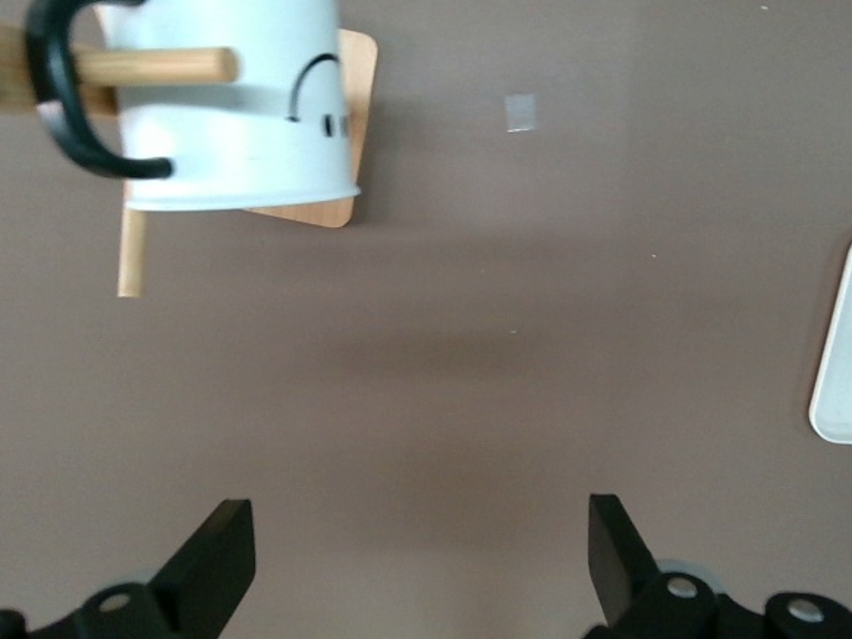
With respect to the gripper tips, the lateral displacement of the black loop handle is 110 mm left.
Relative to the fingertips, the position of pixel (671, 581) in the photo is lower.
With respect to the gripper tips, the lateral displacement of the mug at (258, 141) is 64 mm left.
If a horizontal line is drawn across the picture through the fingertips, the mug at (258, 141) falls above it.
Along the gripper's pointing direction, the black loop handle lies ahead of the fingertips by 14 mm.
